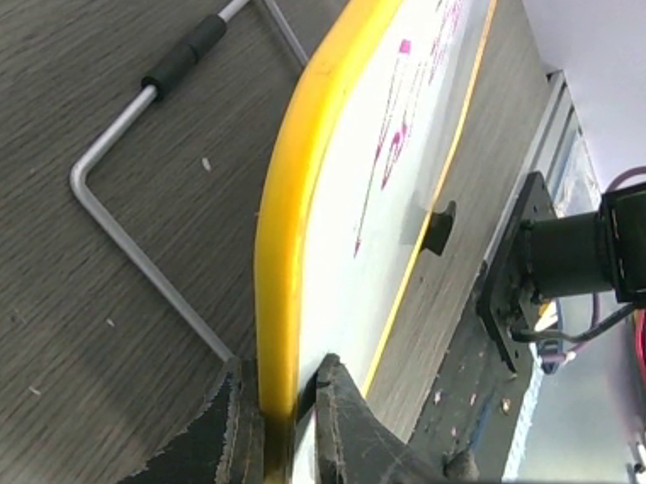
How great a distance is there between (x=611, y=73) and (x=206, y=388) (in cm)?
64.3

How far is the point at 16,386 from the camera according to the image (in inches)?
7.33

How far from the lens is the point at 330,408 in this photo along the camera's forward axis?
11.2 centimetres

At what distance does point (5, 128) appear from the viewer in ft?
0.657

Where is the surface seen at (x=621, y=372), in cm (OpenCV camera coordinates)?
(34.5, 15.2, 77.1)

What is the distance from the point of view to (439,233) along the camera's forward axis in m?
0.373

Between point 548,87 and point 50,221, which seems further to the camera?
point 548,87

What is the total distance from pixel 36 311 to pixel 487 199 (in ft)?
1.269

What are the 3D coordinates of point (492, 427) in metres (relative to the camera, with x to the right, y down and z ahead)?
(0.114, 0.125, 0.447)

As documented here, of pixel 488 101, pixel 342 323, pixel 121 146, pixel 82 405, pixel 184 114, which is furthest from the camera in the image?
pixel 488 101

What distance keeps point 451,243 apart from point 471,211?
49mm

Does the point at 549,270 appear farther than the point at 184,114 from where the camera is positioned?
Yes

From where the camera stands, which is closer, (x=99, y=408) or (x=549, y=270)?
(x=99, y=408)

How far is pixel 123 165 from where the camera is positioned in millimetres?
234

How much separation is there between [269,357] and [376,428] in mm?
20

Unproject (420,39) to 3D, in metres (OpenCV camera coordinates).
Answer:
(0.020, -0.042, 0.143)

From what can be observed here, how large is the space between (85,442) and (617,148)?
73.2 cm

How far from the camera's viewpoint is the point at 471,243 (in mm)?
477

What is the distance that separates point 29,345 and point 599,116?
0.718 m

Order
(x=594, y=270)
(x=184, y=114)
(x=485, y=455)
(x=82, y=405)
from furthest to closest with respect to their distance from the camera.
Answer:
(x=594, y=270) → (x=485, y=455) → (x=184, y=114) → (x=82, y=405)

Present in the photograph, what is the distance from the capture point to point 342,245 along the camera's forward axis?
12.1 cm

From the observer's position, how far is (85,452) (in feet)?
0.656

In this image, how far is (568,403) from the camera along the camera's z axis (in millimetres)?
596
